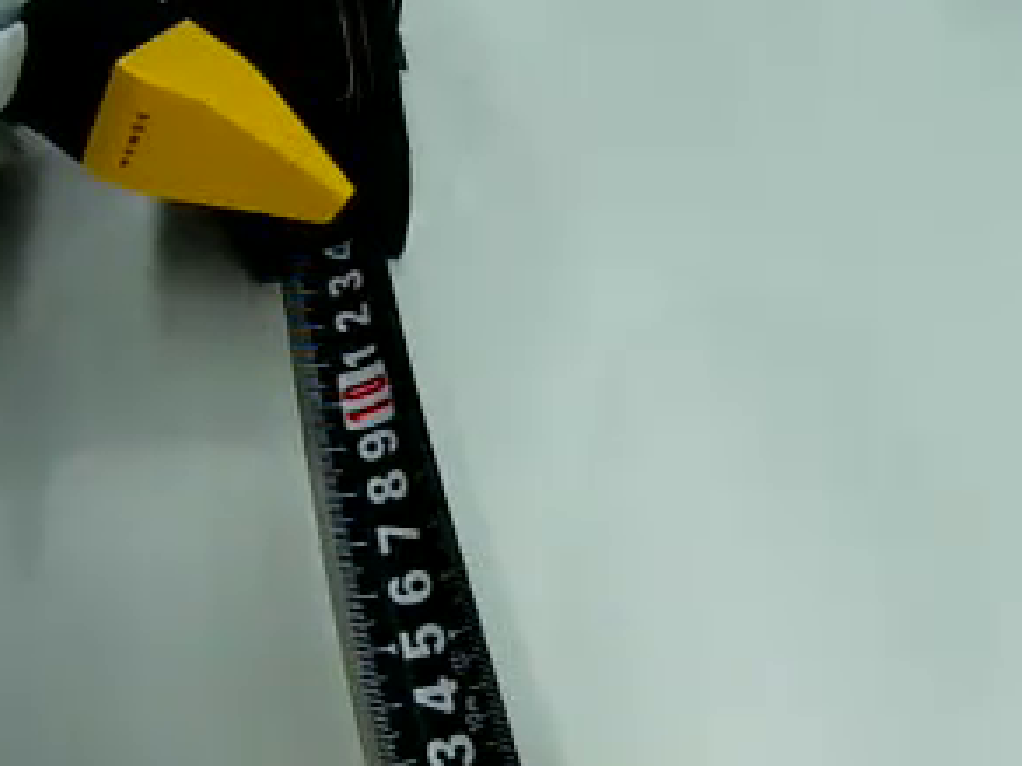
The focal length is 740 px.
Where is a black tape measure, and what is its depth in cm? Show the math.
Location: (421, 669)
Opposite edges: (338, 614), (466, 579)
Size in the image = sqrt((466 - 338)^2 + (614 - 579)^2) = 133 px
Physical size ≈ 2.3 cm
Distance = focal length * physical size / size in the image = 740 * 2.3 / 133 = 12.8 cm
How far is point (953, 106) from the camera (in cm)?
19.7
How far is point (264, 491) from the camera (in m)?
0.15
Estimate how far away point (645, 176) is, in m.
0.18
